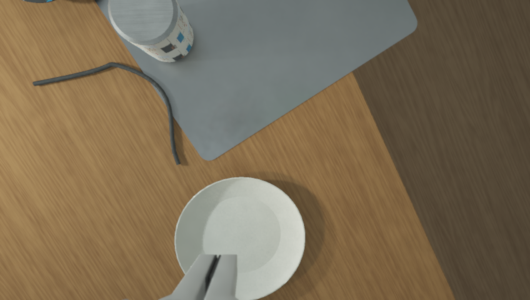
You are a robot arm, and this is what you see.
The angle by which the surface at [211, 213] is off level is 2°.
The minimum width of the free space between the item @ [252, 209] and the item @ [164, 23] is 19 cm.
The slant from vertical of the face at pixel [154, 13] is 90°.
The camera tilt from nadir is 8°.
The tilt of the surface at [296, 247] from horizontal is 34°.
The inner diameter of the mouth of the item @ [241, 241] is 20 cm.
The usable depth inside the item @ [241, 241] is 2 cm.
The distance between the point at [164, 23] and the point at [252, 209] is 29 cm.
